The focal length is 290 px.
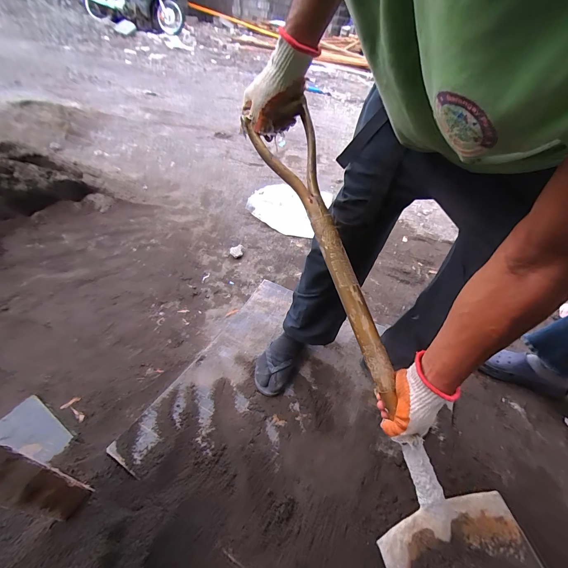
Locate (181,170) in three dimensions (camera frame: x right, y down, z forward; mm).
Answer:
(-601, -663, 1679)

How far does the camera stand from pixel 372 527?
53.5 cm

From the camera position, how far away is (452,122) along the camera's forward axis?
0.211 metres

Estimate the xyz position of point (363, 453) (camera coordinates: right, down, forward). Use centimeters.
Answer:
(18.4, 39.6, 66.8)

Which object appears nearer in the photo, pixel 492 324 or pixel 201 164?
pixel 492 324

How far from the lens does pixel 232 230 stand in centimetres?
132.9

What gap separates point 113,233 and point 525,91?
138.9 cm

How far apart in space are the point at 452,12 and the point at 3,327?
1229mm

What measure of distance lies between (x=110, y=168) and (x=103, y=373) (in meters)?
1.193

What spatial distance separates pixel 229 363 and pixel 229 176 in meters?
1.239

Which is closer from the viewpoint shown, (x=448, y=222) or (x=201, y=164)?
(x=448, y=222)

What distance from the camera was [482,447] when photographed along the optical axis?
2.267 feet

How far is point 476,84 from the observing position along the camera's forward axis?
17.2cm

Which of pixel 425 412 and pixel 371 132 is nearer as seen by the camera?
pixel 425 412

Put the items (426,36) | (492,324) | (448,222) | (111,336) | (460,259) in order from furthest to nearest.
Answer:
(448,222)
(111,336)
(460,259)
(492,324)
(426,36)

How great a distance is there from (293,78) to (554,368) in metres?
0.941

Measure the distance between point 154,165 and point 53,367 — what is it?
1.298m

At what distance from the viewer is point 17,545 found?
47.4 cm

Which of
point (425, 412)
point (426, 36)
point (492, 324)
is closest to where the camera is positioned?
point (426, 36)

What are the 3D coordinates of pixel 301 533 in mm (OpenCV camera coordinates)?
(33, 456, 525)

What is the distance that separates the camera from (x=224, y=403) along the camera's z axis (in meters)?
0.734

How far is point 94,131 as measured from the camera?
1.764m

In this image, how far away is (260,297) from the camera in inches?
40.62
